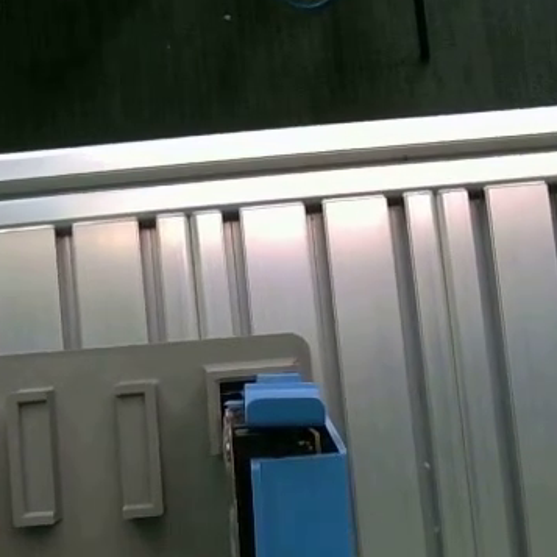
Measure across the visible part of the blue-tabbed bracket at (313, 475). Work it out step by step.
Real size: about 2.0 cm
Edges: (252, 481), (348, 473)
Size in the image = sqrt((348 - 252)^2 + (481 - 473)^2) = 96 px
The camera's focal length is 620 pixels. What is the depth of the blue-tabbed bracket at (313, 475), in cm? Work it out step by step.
Distance from the camera = focal length * real size / size in the image = 620 * 2.0 / 96 = 12.9 cm
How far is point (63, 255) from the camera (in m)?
0.290
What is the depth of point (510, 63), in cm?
116.5
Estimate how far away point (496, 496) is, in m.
0.289
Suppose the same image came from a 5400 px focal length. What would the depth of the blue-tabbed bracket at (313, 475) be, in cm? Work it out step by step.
Distance from the camera = focal length * real size / size in the image = 5400 * 2.0 / 96 = 112.5 cm
